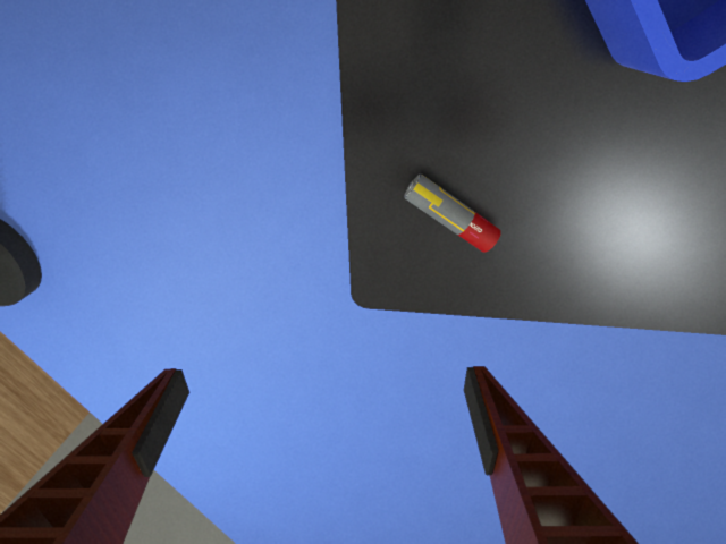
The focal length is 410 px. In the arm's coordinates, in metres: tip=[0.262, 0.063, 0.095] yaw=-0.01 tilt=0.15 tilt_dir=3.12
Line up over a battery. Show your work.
Battery: pixel (452, 213)
Spot straight below the gripper: (384, 189)
Gap right in the picture ≈ 0.045 m
Gap up in the picture ≈ -0.008 m
Picture right, in the arm's axes = (cos(yaw), sin(yaw)) = (cos(-0.01), sin(-0.01)) = (1.000, -0.010)
Picture up, in the arm's axes = (-sin(yaw), cos(yaw)) = (0.010, 1.000)
Move = gap right · picture right + gap up · picture up = 0.045 · (1.000, -0.010) + (-0.008) · (0.010, 1.000) = (0.045, -0.008) m
Goal = tip + move = (0.262, 0.063) + (0.045, -0.008) = (0.307, 0.055) m
Length of the move = √(0.045² + (-0.008)²) = 0.046 m
Already lined up (within 0.02 m)? 0.046 ≥ 0.02, so no
